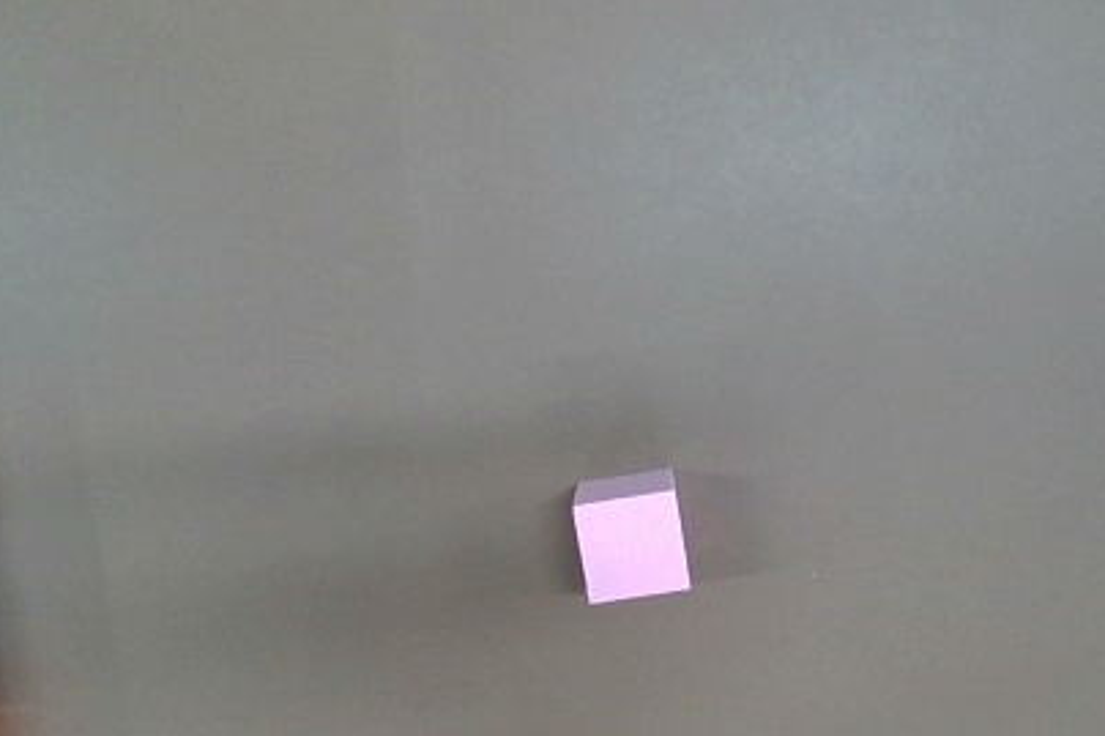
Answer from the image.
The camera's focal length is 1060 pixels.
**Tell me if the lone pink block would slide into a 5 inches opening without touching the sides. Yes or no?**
Yes.

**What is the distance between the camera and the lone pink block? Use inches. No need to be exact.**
24 inches.

